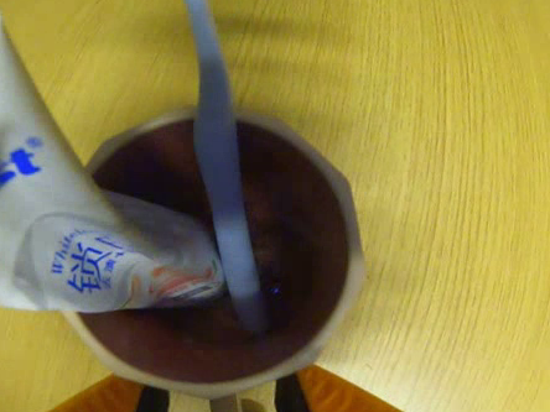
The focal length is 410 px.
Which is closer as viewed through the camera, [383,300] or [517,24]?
[383,300]

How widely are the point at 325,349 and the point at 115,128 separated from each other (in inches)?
6.94

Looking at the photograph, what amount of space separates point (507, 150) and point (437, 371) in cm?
14.7

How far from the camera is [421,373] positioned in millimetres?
177

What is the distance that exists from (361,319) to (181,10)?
0.797 ft

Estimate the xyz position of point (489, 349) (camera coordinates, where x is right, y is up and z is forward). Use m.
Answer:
(0.118, -0.087, 0.178)

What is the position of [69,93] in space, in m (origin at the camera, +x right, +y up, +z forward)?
(-0.126, 0.080, 0.215)

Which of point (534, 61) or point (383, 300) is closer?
point (383, 300)

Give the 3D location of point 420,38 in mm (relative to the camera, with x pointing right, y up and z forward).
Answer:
(102, 123, 232)

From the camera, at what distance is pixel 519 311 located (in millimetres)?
182

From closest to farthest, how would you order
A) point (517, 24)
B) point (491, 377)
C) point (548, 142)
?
point (491, 377), point (548, 142), point (517, 24)

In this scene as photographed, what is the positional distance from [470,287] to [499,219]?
0.152 feet

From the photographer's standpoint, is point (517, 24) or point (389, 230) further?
point (517, 24)

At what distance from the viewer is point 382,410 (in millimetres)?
97

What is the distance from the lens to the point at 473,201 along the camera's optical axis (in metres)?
0.200

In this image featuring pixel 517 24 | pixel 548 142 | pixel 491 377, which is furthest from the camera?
pixel 517 24

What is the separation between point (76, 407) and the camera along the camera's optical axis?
0.293 feet

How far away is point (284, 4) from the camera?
0.238 m

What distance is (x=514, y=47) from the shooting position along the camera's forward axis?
0.767ft

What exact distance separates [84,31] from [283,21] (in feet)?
0.453

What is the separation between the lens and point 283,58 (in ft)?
0.733

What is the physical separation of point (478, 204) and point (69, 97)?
9.92 inches

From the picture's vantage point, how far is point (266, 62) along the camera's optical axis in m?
0.223
